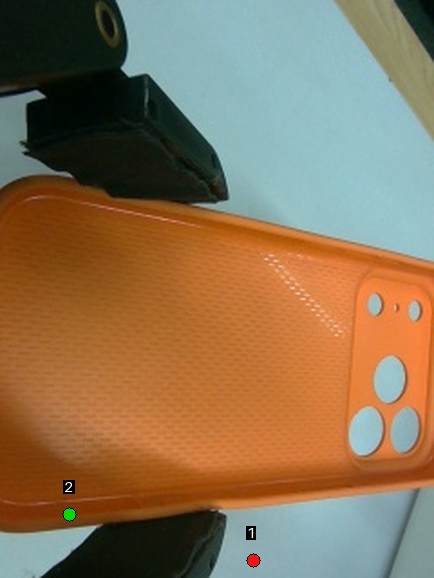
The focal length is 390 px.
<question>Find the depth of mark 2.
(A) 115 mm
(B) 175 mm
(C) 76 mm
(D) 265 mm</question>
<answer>(C) 76 mm</answer>
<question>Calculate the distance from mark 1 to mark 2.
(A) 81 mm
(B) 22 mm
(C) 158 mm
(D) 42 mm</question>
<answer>(C) 158 mm</answer>
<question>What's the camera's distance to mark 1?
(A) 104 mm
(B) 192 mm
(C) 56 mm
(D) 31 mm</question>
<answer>(B) 192 mm</answer>
